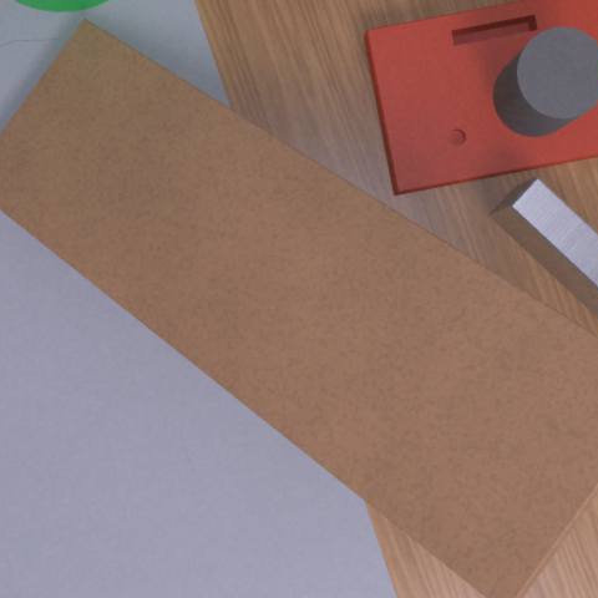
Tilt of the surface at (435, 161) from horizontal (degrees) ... 0°
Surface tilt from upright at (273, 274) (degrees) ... 63°
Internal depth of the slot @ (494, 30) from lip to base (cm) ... 1 centimetre
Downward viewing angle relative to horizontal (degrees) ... 88°
